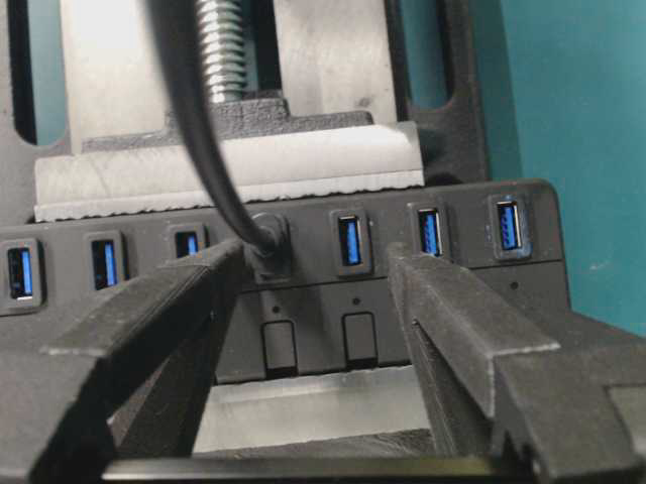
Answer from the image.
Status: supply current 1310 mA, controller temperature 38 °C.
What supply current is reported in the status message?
1310 mA
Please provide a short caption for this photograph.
Black USB hub clamped in a metal vise
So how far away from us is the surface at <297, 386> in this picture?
approx. 0.167m
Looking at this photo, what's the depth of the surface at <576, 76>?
approx. 0.229m
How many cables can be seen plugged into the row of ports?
One cable
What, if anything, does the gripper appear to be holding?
The gripper's fingers are apart and do not appear to be holding anything.
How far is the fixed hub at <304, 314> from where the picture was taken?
approx. 0.168m
